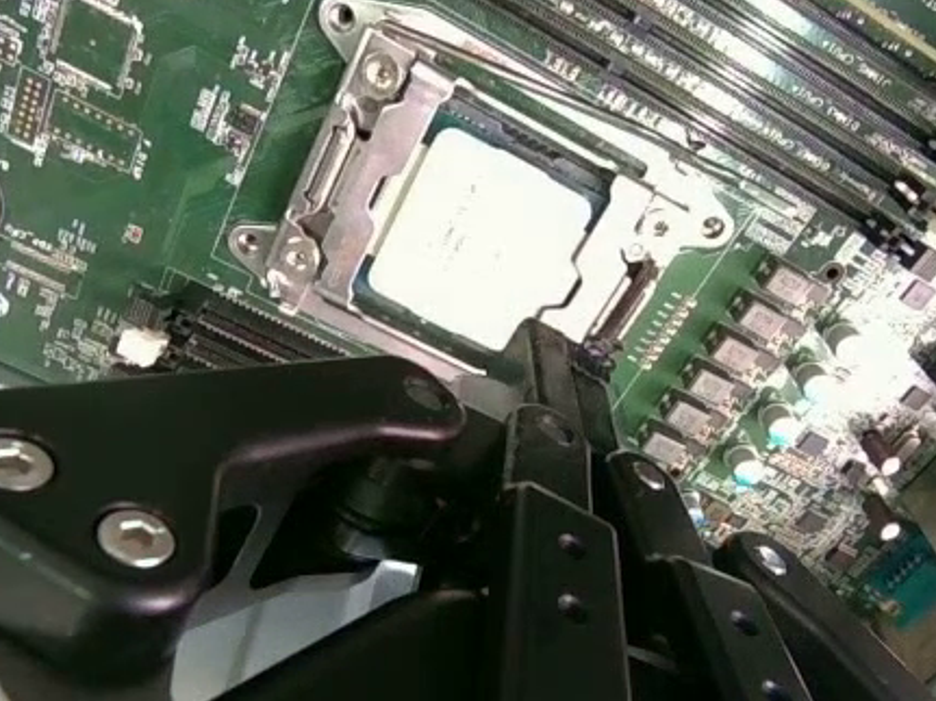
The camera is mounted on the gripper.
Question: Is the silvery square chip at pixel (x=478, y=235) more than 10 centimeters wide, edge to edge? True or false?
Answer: False

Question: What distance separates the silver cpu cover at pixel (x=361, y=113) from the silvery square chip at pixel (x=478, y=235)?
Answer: 3.6 centimeters

